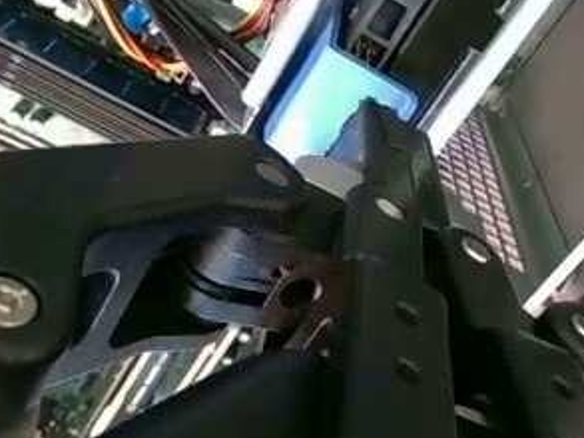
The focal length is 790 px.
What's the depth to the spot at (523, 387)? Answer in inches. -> 3.7
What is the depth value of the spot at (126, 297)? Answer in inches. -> 4.1
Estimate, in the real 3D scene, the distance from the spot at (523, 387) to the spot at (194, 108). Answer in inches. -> 9.4
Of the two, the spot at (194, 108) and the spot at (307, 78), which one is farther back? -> spot at (194, 108)
